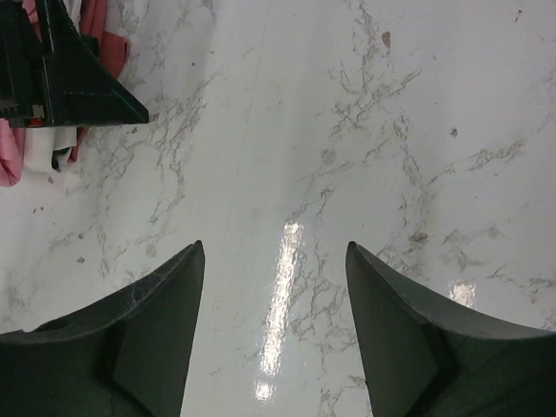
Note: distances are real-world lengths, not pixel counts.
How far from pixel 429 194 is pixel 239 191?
0.520 feet

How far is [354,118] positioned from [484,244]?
137 millimetres

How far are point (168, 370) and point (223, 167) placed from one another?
0.256 metres

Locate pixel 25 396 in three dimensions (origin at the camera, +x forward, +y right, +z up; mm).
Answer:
(51, -35, -26)

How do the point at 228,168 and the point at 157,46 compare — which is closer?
the point at 228,168

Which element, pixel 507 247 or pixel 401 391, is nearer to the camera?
pixel 401 391

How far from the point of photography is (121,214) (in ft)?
1.259

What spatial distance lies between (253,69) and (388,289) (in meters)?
0.293

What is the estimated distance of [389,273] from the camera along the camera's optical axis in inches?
4.41

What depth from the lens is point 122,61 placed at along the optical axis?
0.398 meters

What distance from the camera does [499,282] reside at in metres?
0.259

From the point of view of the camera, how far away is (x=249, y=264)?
1.075 feet

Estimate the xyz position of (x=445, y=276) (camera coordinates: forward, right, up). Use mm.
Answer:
(271, 122, -50)

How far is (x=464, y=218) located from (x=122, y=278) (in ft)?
1.037

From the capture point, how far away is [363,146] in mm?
301

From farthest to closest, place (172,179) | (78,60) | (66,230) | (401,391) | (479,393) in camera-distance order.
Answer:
(66,230)
(172,179)
(78,60)
(401,391)
(479,393)

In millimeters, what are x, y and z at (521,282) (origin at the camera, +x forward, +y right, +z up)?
(254, 166, -51)

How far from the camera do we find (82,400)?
0.202 feet

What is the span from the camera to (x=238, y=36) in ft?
1.155

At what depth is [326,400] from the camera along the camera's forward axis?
0.965ft

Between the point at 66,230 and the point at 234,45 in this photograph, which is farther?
the point at 66,230

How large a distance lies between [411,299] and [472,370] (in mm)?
37

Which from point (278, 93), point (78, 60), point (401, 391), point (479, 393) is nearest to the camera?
point (479, 393)
